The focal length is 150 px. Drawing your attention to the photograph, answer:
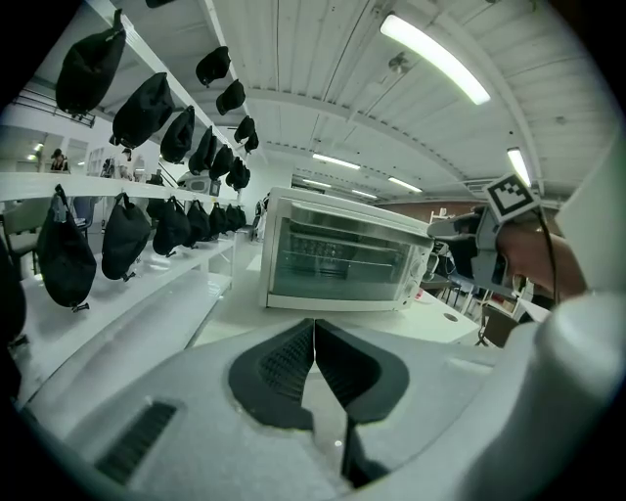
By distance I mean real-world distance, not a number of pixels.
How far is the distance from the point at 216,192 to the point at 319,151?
3.353 metres

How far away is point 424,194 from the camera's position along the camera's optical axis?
4.313 m

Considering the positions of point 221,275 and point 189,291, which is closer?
point 189,291

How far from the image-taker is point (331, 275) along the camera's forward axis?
1.079ft

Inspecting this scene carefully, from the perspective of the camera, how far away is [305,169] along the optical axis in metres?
4.390

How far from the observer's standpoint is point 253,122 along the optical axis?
3.311 feet

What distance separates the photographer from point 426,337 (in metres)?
0.285

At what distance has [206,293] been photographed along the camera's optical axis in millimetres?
1177

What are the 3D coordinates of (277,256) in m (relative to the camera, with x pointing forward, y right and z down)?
(0.291, -0.072, 0.017)

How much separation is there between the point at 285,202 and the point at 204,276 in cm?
170.0

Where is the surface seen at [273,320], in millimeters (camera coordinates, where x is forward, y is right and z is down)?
(291, -85, 155)

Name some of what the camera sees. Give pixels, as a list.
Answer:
- glass door [338,261]

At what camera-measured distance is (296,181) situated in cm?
449.2

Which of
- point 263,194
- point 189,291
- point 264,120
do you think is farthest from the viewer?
point 263,194

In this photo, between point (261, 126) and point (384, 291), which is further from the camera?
point (261, 126)

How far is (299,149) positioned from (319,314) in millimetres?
4346

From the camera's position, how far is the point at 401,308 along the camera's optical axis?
14.48 inches

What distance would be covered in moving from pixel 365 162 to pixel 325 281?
176.73 inches
